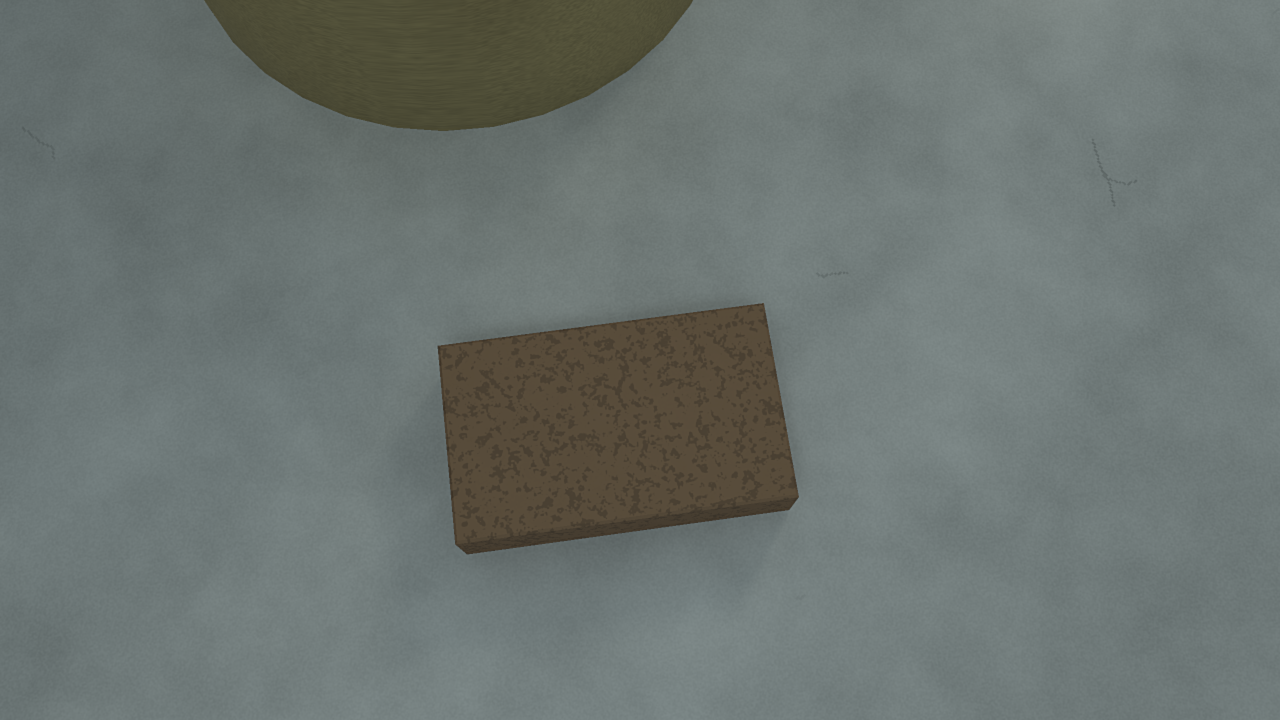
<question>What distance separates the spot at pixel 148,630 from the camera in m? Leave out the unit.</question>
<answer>0.330</answer>
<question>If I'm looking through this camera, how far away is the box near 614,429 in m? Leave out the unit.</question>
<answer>0.323</answer>
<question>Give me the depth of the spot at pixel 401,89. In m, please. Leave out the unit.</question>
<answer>0.352</answer>
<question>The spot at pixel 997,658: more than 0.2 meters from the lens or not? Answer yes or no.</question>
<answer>Yes</answer>
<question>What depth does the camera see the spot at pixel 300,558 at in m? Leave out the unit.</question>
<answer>0.336</answer>
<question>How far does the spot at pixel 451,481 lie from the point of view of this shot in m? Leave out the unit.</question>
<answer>0.319</answer>
